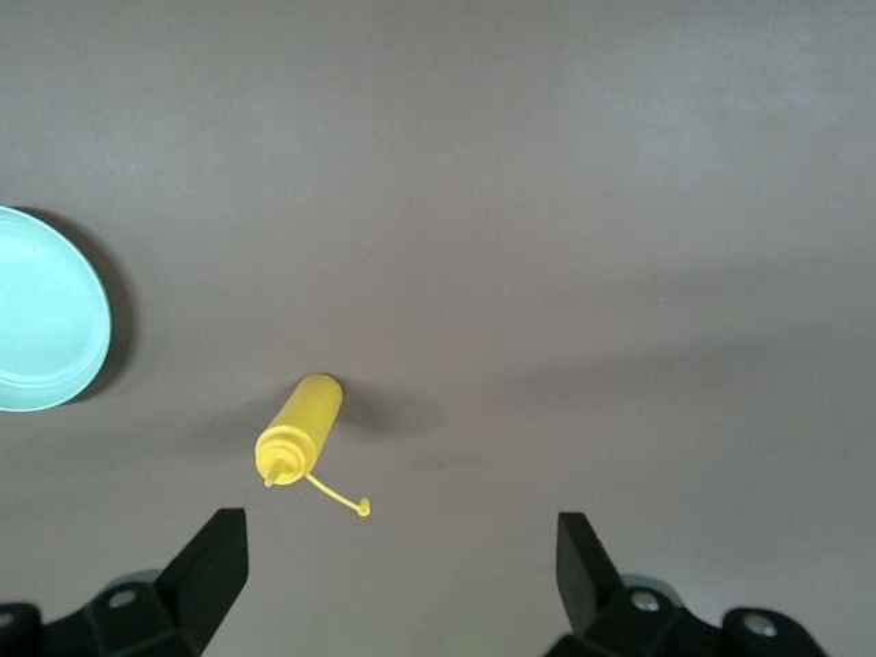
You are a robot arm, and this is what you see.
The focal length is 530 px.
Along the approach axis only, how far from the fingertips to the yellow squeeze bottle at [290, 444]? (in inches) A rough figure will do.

~9 in.

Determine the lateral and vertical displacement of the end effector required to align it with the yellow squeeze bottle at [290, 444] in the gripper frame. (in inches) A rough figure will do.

Left: 4 in and down: 2 in.

